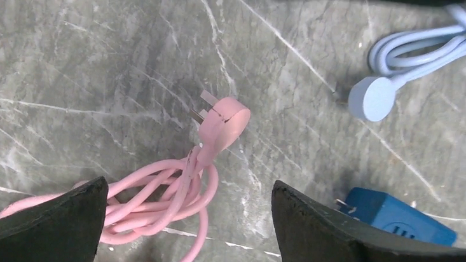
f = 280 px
[request] Please say distance from gripper finger tip until the blue plug at (372,206). (Unit: metres) Leave out the unit.
[reply] 0.161
